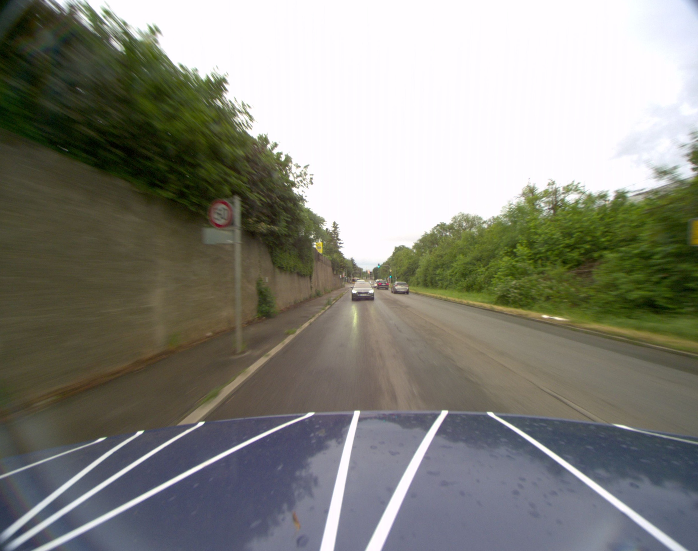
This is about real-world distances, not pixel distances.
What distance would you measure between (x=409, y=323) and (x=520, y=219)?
1454cm

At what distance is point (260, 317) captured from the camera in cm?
1021

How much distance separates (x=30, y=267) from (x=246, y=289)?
6.17m

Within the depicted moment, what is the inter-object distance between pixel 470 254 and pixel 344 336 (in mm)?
23407

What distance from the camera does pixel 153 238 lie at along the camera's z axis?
5.42 m

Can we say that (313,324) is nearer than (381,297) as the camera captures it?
Yes

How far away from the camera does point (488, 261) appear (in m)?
24.4

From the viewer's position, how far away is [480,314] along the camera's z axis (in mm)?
11802

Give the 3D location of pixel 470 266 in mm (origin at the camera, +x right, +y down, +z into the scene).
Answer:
(12213, -846, 25561)

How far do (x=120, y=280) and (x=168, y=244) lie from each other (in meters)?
1.43

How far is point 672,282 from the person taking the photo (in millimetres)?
8323

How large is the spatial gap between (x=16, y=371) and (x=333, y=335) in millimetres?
5931

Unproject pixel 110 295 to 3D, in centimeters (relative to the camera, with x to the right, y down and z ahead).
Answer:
(-391, 33, 441)

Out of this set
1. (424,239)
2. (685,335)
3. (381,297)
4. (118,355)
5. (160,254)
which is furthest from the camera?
(424,239)

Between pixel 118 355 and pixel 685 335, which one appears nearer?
pixel 118 355

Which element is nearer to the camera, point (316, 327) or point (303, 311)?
point (316, 327)

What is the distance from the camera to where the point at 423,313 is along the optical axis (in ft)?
38.4

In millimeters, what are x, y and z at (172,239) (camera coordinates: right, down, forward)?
(-3927, -799, 5949)

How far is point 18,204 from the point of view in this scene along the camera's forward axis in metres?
3.38

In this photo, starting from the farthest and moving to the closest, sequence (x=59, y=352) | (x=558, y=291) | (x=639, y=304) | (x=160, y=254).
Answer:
(x=558, y=291)
(x=639, y=304)
(x=160, y=254)
(x=59, y=352)

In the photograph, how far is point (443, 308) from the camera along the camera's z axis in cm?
1407

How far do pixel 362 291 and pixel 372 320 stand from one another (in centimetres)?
961

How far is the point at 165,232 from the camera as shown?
5.79 meters
